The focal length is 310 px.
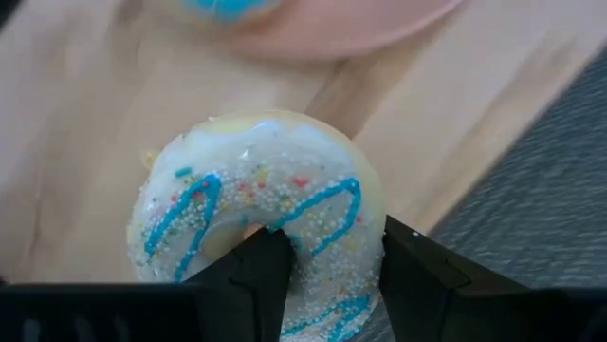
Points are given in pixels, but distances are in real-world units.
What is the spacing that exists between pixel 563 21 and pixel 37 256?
292mm

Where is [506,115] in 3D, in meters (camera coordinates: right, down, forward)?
(0.098, -0.029, 0.149)

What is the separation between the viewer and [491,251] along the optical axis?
157 mm

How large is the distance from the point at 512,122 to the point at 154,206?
161 mm

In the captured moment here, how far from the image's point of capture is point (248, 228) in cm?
8.8

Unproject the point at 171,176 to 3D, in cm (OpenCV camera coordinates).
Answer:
(-3.8, 0.0, 8.6)

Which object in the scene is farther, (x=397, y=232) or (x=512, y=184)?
(x=512, y=184)

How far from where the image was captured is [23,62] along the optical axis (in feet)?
0.494

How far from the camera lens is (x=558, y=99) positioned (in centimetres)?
14.7

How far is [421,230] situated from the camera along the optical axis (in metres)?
0.157

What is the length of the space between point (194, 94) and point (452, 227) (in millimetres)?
146

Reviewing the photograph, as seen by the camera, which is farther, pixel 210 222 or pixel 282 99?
pixel 282 99

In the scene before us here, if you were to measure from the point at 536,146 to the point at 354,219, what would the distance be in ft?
0.403

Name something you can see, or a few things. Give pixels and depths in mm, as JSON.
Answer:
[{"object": "white donut", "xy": [261, 209], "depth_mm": 83}]

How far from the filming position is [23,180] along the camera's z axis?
0.159 metres

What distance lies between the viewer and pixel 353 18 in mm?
140

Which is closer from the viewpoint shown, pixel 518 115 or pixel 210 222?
pixel 210 222

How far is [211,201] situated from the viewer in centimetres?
8.2
